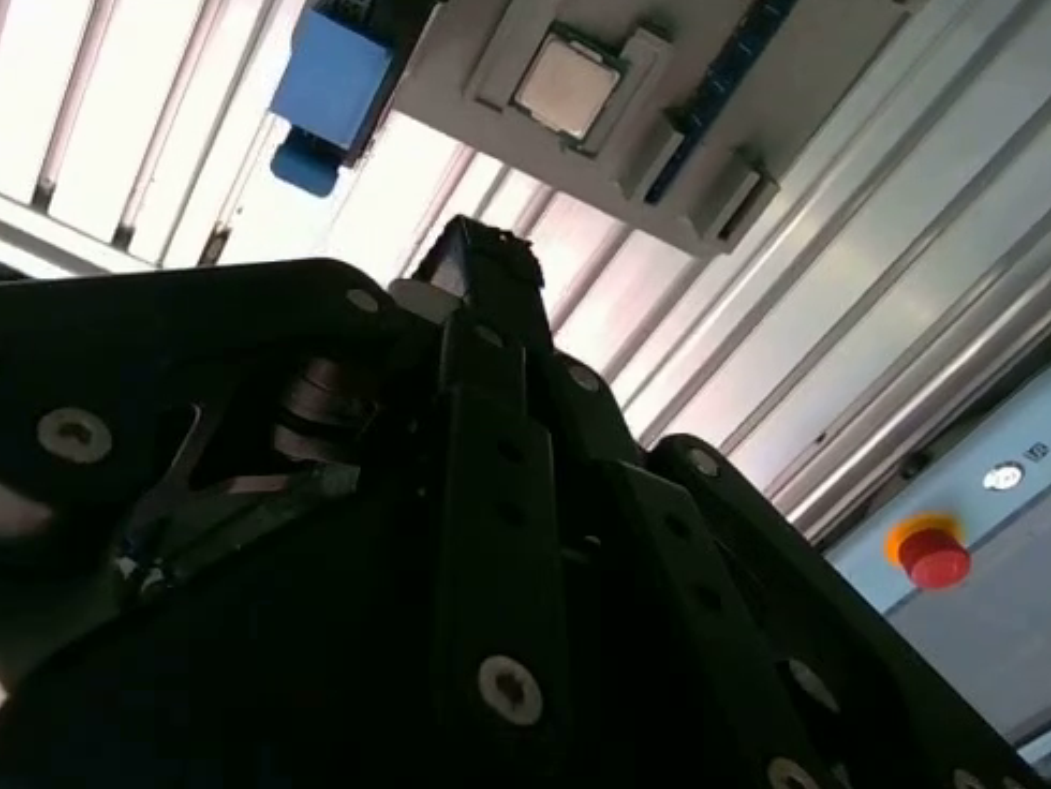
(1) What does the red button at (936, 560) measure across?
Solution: 1.2 inches
